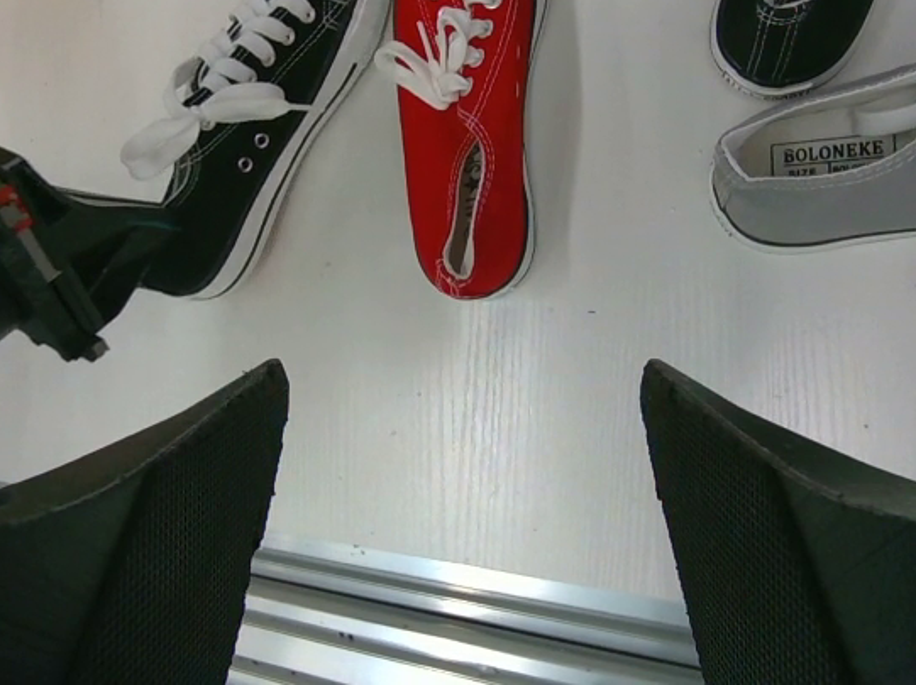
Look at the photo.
If the arm must grab whichever item is horizontally nearer the right edge of the image, which does it take, the red sneaker at (464, 93) or the grey sneaker at (879, 178)? Format: JSON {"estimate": "the grey sneaker"}
If the grey sneaker at (879, 178) were shoved sideways into the red sneaker at (464, 93), which side of the grey sneaker at (879, 178) would take the hit, right or left, as the camera sees it? Format: JSON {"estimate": "left"}
